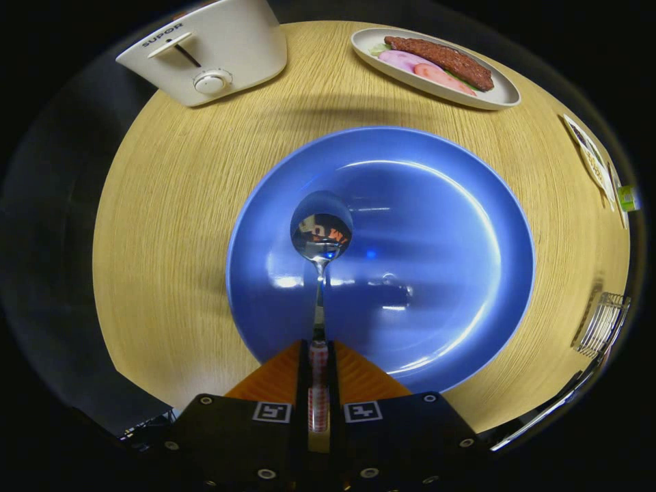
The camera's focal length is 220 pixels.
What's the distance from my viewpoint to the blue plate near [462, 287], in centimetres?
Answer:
It's 13.3 cm away.
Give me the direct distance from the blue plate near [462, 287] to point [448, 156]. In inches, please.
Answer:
I get 4.0 in.
